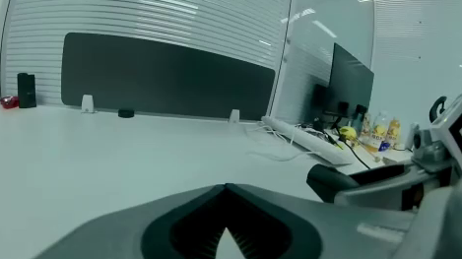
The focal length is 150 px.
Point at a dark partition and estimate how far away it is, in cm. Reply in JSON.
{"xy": [167, 76], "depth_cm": 46.0}
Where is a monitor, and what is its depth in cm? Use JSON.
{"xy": [351, 82], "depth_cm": 65.9}
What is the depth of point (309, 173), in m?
0.160
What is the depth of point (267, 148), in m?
0.407
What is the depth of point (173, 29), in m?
0.448
